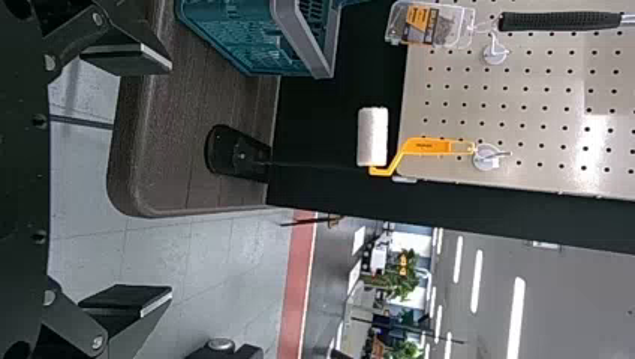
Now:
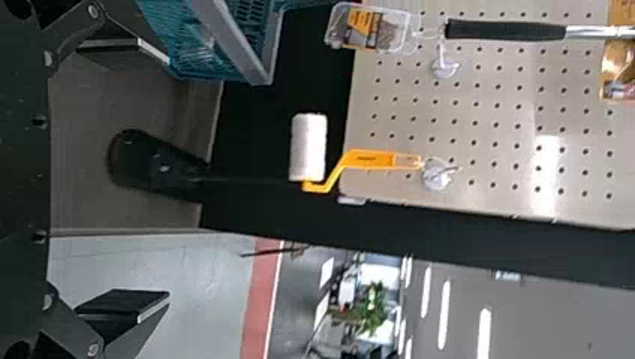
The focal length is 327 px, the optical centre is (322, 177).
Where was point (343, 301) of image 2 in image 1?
[375, 267]
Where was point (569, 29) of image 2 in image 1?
[625, 16]
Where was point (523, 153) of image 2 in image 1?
[571, 134]
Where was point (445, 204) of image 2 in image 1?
[494, 182]
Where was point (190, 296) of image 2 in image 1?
[237, 264]
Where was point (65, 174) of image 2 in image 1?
[180, 167]
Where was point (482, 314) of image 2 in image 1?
[517, 283]
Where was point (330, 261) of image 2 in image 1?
[361, 229]
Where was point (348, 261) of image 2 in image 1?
[378, 229]
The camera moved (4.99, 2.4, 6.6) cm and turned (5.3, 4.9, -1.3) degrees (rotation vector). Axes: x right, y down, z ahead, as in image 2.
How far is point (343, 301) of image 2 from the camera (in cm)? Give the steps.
Same point in image 1: (375, 267)
Lens distortion: small
Without the rotation = (375, 267) rotated by (-5.3, -4.9, 1.3) degrees = (345, 300)
Parallax in x = 345 - 343 = 2 px, too small to triangulate
Depth by eye ≈ 641.0 cm
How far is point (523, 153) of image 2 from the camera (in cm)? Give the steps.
Same point in image 1: (571, 134)
Lens distortion: small
Without the rotation = (571, 134) rotated by (-5.3, -4.9, 1.3) degrees = (528, 171)
Parallax in y = 171 - 153 = 18 px
Pixels from centre = 171 - 177 = -6 px
Depth = (focal length × move down - pixels from centre × move ahead) / parallax = (327 × 2.4 - (-6) × 6.6) / 18 = (784.8 - (-39.6)) / 18 = 824.4 / 18 = 45.8 cm
